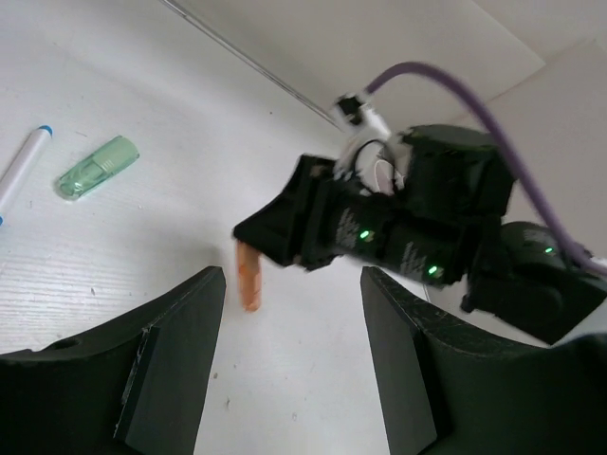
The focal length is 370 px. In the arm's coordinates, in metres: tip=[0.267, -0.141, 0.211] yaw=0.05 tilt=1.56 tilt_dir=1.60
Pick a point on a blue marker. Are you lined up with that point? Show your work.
Blue marker: pixel (17, 172)
Going straight down, the gripper lands at: (85, 377)
Gap right in the picture: about -0.097 m
Gap up in the picture: about 0.126 m
Picture right, in the arm's axes = (cos(yaw), sin(yaw)) = (cos(0.05), sin(0.05)) = (0.999, 0.050)
Picture up, in the arm's axes = (-sin(yaw), cos(yaw)) = (-0.050, 0.999)
Move = gap right * picture right + gap up * picture up = -0.097 * (0.999, 0.050) + 0.126 * (-0.050, 0.999) = (-0.103, 0.121) m
Target = tip + move = (0.267, -0.141) + (-0.103, 0.121) = (0.164, -0.020) m
Distance to move = sqrt((-0.103)^2 + 0.121^2) = 0.159 m
Lined up (within 0.02 m)? 0.159 >= 0.02, so no
